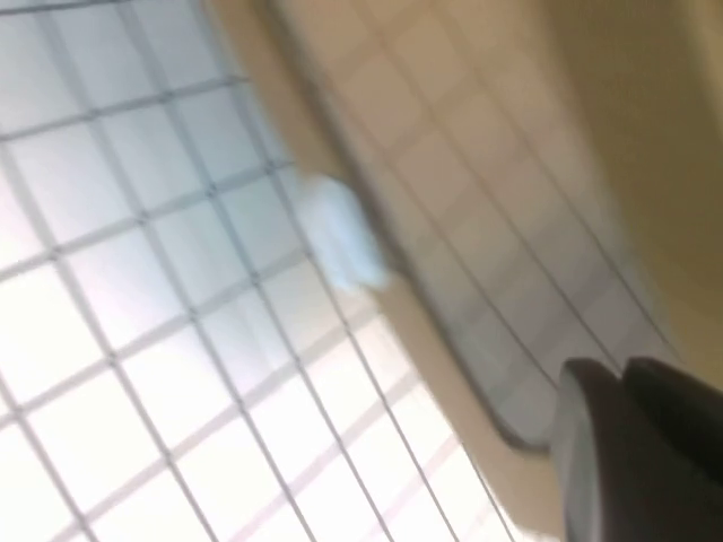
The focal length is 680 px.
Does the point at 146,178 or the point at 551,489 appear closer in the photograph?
the point at 551,489

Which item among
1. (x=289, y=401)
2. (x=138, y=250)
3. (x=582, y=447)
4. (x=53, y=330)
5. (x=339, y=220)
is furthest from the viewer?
(x=289, y=401)

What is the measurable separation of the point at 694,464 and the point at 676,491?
1.2 cm

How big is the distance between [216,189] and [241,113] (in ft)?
0.158

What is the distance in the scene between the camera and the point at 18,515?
0.809ft

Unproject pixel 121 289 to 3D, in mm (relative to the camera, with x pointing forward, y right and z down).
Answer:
(291, -98, 5)

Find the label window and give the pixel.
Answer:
(498,281)

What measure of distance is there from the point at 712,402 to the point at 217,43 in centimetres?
32.2

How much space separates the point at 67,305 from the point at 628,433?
24.3cm

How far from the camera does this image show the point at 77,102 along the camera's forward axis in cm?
29.7

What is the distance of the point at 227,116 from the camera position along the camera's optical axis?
349 mm

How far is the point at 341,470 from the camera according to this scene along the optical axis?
346 mm

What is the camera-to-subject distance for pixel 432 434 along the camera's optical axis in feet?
1.298

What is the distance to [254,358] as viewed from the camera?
0.327 meters

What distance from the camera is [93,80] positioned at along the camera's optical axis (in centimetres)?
30.4

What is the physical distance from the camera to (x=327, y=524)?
33.2 cm

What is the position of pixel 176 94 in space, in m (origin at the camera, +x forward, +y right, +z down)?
(0.334, -0.085, -0.090)

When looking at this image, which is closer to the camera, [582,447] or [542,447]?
[582,447]
